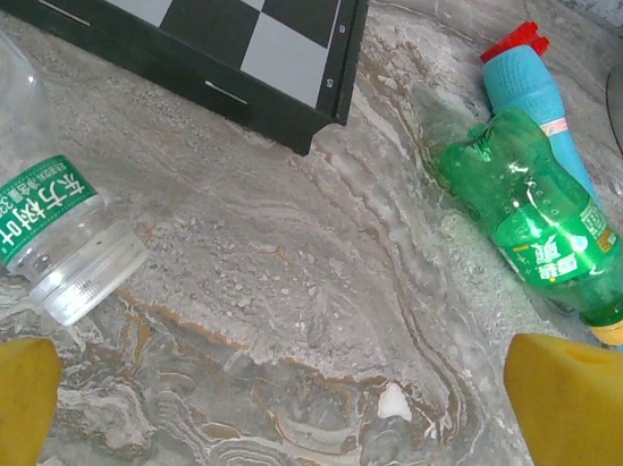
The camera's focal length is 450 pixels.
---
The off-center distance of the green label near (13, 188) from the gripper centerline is 8.5 cm to the left.
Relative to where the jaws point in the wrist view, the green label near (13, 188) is 1.3 cm up.
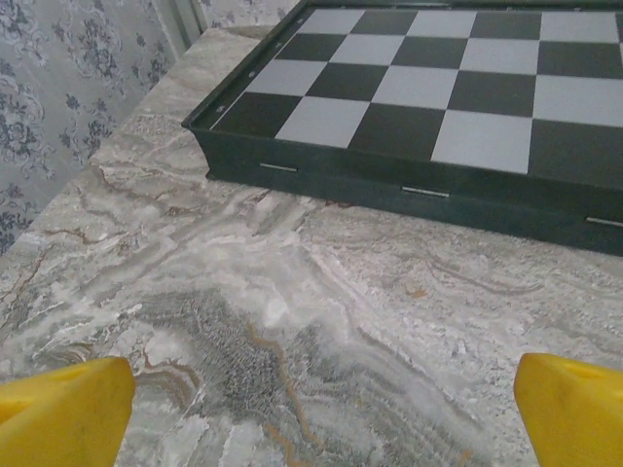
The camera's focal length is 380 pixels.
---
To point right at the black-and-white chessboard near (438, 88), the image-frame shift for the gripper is up.
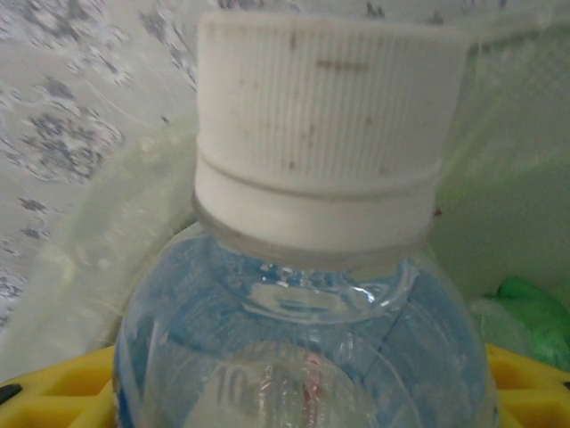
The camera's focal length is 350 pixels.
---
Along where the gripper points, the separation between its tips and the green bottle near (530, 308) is 8.7 cm.
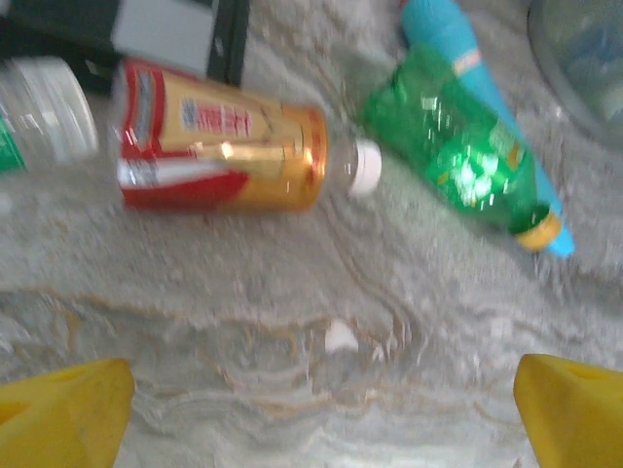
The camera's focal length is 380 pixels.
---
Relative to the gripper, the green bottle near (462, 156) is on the right.
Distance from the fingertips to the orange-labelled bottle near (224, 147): 10.6 cm.
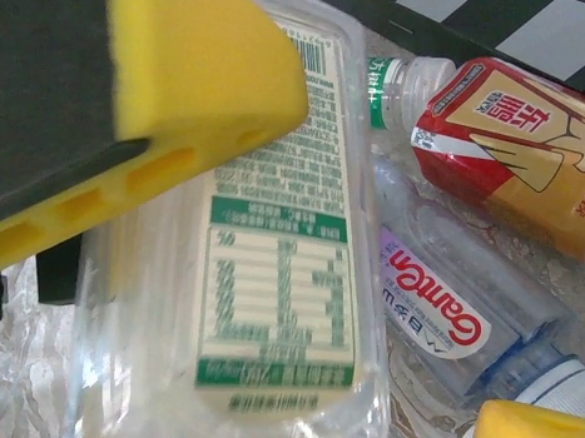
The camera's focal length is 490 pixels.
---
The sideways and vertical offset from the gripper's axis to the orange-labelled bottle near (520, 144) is 11.6 cm to the right and 2.4 cm up.
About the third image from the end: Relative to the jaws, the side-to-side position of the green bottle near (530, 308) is 14.0 cm to the right.
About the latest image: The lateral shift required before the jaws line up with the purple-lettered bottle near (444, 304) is 7.9 cm to the right.
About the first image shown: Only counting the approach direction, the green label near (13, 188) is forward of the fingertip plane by 5.7 cm.
